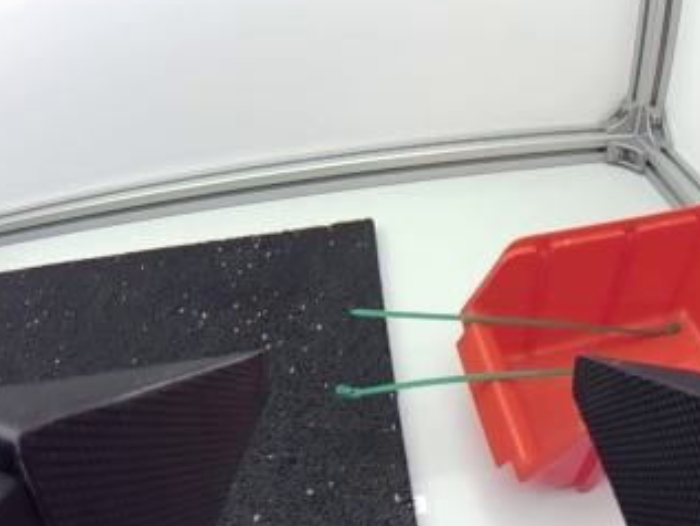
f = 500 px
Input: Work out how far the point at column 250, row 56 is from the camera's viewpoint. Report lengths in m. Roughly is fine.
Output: The depth is 0.54 m.
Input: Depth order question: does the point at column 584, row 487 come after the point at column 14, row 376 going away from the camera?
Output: No
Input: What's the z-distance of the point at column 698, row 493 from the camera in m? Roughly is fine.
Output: About 0.06 m from the camera.
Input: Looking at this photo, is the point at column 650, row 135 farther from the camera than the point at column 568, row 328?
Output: Yes
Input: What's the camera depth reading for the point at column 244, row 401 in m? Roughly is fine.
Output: Around 0.11 m.
